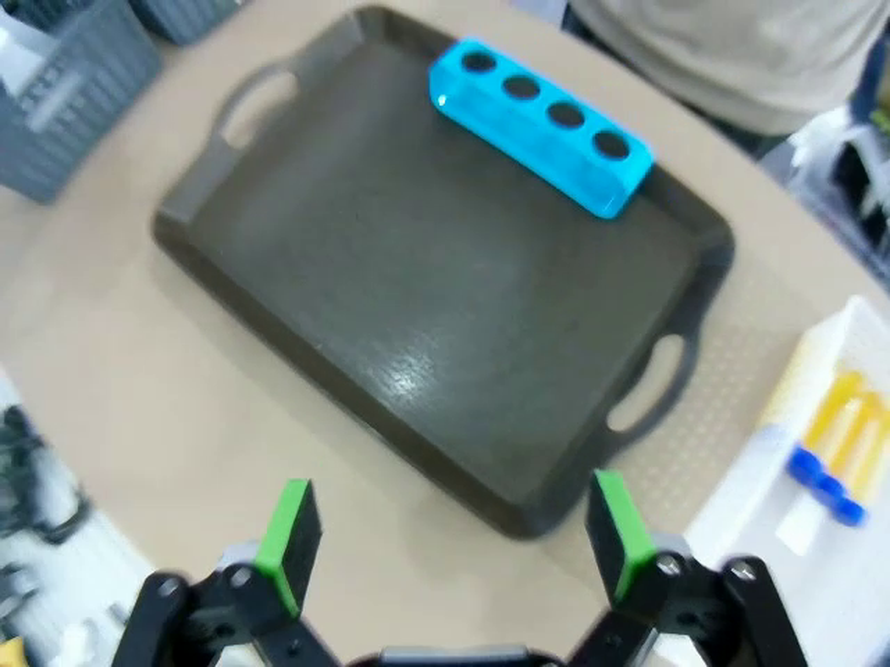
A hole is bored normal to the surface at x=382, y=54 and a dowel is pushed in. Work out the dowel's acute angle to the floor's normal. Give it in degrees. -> 1 degree
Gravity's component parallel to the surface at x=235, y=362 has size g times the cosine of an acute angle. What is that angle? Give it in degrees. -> 90 degrees
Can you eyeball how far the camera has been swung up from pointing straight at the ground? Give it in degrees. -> 11 degrees
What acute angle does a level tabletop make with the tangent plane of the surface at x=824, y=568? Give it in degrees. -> 1 degree
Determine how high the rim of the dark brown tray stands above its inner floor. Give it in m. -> 0.021 meters
